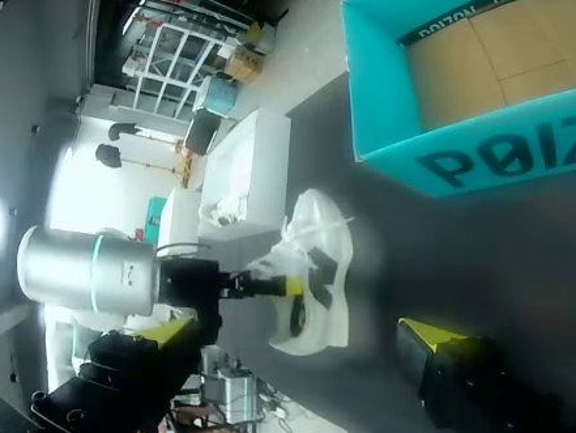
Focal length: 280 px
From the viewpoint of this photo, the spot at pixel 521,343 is twenty centimetres away.
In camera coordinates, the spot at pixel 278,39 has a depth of two hundred eighty-five centimetres.
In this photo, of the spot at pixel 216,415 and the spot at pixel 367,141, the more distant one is the spot at pixel 216,415.
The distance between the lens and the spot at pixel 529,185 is twenty-two centimetres.
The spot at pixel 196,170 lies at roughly four hundred twenty-three centimetres from the camera.
